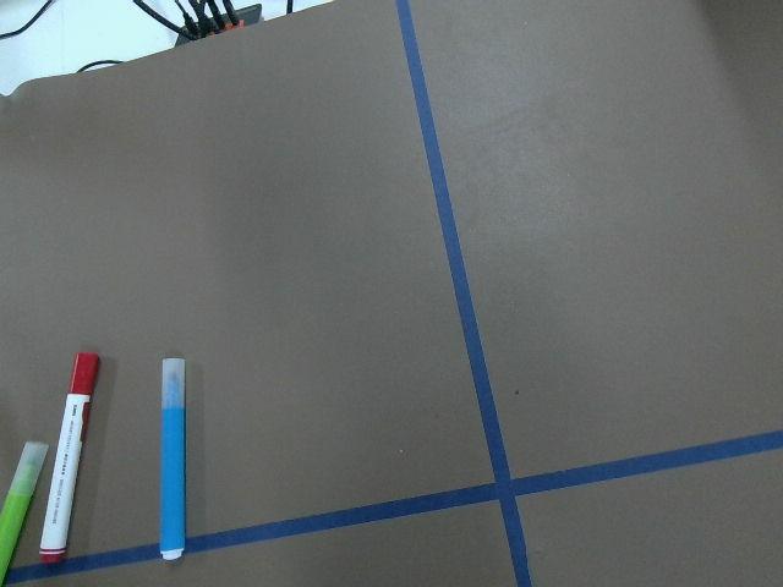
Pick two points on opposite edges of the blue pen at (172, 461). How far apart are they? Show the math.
Actual size: about 13.5 cm
Endpoints: (172, 358), (172, 560)
Size in the image = 560 - 358 = 202 px
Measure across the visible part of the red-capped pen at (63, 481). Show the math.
Actual size: about 14.4 cm
Endpoints: (50, 561), (86, 352)
Size in the image = sqrt((86 - 50)^2 + (561 - 352)^2) = 212 px
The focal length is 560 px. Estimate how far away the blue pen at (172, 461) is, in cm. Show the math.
Distance = focal length * actual size / size in the image = 560 * 13.5 / 202 = 37.4 cm
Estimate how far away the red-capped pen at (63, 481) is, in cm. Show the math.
Distance = focal length * actual size / size in the image = 560 * 14.4 / 212 = 38.0 cm
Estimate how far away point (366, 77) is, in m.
0.450
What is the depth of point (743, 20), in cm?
40.9
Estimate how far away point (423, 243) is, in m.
0.407
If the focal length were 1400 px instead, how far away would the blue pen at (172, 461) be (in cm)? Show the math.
Distance = focal length * actual size / size in the image = 1400 * 13.5 / 202 = 93.6 cm
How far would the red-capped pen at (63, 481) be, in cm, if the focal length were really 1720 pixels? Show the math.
Distance = focal length * actual size / size in the image = 1720 * 14.4 / 212 = 116.8 cm
